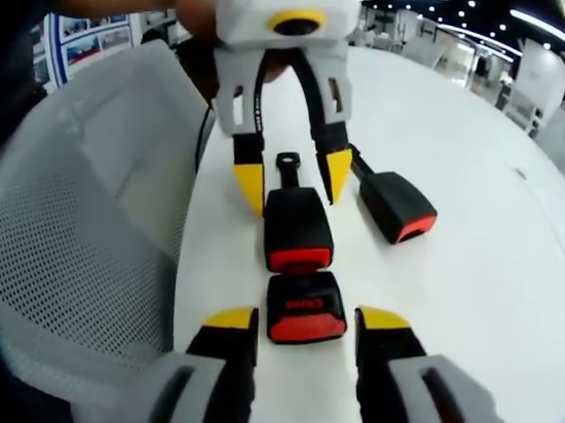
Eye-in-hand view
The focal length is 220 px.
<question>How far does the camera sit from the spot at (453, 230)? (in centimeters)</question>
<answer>Approximately 18.2 cm.</answer>
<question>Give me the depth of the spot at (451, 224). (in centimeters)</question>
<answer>The depth is 18.8 cm.</answer>
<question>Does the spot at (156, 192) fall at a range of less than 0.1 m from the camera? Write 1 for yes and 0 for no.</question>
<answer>0</answer>
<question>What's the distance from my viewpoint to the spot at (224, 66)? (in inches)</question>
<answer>4.7 in or so.</answer>
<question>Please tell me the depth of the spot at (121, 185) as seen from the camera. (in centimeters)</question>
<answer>Looks like 16.3 cm.</answer>
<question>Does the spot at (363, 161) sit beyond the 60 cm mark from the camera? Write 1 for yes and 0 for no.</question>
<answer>0</answer>
